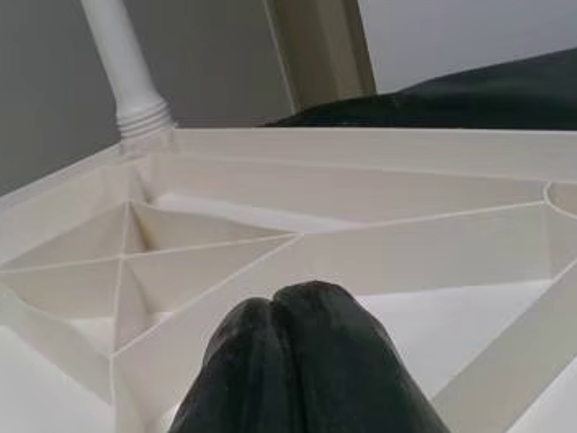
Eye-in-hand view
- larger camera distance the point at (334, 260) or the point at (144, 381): point at (334, 260)
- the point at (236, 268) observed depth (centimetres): 24.5
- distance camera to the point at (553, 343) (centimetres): 15.8
